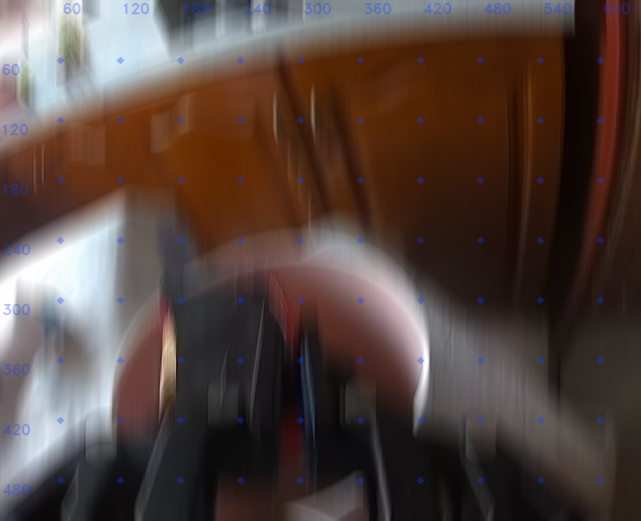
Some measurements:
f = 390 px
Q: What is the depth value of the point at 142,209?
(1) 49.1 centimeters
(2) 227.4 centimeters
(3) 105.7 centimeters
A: (1)
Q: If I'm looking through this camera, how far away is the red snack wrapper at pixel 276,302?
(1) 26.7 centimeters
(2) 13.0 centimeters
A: (2)
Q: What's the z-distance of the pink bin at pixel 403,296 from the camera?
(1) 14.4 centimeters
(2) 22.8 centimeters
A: (2)
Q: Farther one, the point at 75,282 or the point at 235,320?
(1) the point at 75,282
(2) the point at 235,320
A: (1)
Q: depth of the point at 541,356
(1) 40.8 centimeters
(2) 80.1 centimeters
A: (2)
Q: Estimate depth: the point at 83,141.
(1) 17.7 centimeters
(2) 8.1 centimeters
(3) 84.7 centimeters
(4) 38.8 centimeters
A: (3)
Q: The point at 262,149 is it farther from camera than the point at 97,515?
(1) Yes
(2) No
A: (1)
